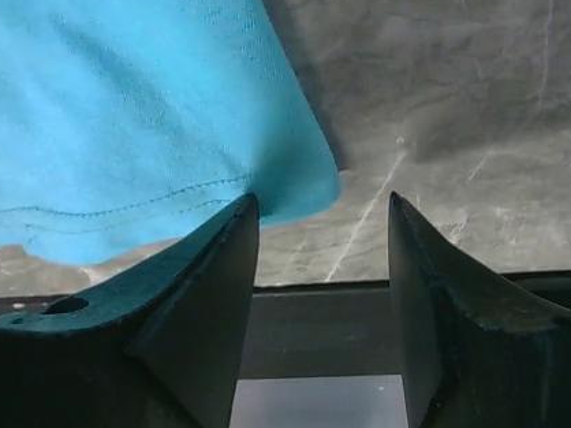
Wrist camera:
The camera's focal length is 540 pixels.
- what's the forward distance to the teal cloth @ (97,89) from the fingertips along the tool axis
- Something like 12 millimetres.
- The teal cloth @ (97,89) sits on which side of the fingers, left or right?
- Left for the teal cloth @ (97,89).
